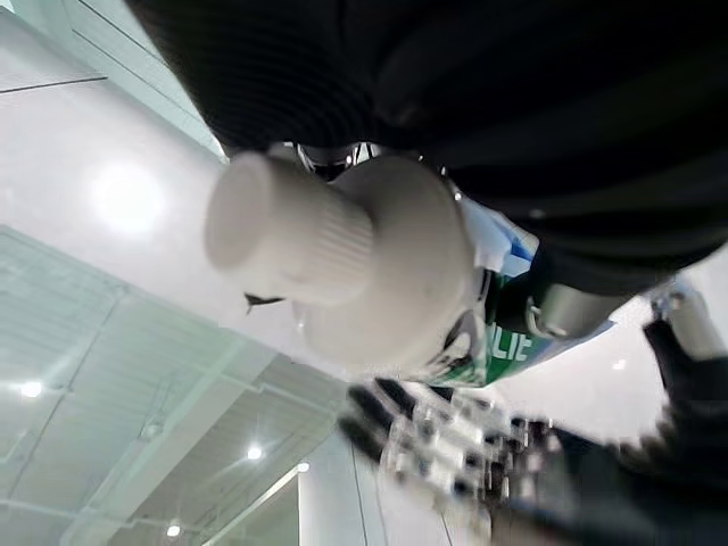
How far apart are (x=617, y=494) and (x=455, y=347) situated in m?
0.104

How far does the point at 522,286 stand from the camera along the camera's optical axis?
98 mm

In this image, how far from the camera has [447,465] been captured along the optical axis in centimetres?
17.2

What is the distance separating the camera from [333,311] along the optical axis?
8.0cm

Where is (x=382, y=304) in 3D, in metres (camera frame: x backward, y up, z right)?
(-0.078, -0.002, 0.002)

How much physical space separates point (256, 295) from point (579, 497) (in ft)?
0.498

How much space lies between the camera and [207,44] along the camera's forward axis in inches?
2.42

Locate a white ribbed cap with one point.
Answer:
[289,229]

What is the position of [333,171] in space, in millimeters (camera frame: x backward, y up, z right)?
(-99, 34, -11)

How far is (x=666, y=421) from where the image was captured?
135 millimetres

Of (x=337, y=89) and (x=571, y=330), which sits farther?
(x=571, y=330)

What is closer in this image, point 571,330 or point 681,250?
point 681,250

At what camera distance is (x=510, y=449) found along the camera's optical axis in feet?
0.576

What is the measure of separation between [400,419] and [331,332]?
0.387 feet

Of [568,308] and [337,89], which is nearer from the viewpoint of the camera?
[337,89]

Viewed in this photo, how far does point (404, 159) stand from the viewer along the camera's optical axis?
0.076 metres

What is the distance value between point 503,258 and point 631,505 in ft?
0.357

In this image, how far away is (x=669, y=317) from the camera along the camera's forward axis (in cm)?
13.3
